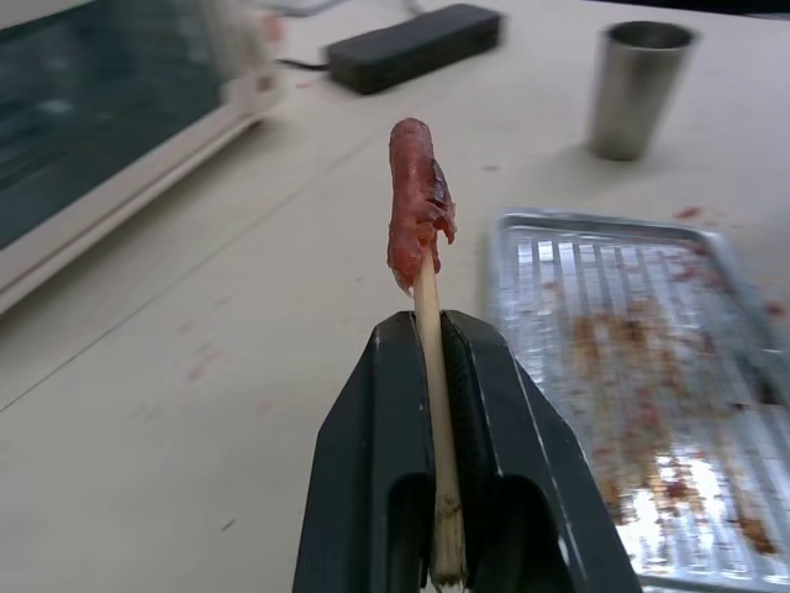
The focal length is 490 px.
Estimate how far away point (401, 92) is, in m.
0.49
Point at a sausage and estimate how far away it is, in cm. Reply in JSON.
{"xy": [424, 209], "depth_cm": 11.2}
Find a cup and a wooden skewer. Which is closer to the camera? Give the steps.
Cup: at (646, 52), depth ≈ 31.8 cm
Wooden skewer: at (448, 559), depth ≈ 6.5 cm
Comparison: 6.5 < 31.8
Answer: wooden skewer
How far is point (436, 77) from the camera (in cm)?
50.7
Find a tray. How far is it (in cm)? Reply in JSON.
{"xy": [632, 320], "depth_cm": 25.3}
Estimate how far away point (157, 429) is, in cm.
23.5
